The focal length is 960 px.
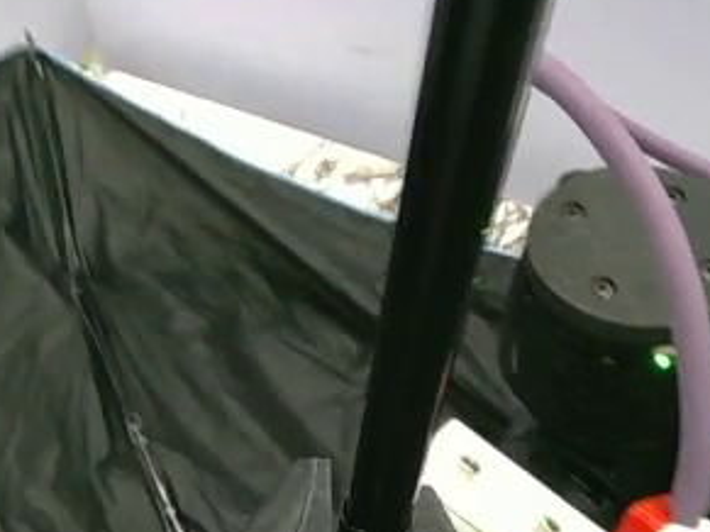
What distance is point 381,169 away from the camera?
82.7 centimetres

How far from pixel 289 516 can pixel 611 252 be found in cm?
14.2

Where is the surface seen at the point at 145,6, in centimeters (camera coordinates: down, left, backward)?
(-22.3, 18.2, -87.4)

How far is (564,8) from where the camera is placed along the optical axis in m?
0.732

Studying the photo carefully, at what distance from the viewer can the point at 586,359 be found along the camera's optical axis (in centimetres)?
23.3

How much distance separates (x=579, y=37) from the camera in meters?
0.741

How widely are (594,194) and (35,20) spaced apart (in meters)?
0.683

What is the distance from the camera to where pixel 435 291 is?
0.292 ft

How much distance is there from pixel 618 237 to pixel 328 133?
26.16 inches

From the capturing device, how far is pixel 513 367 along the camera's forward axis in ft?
0.849

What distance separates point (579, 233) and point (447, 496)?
86mm

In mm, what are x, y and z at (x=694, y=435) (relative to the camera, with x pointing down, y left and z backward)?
(32, -64, -175)

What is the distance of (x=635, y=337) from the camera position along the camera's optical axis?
0.727 feet

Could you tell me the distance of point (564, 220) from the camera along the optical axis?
0.244 meters

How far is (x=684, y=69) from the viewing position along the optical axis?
725 millimetres

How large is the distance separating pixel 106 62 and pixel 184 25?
0.337 feet

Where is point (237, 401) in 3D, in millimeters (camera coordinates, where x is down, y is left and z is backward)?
(75, 64, -522)
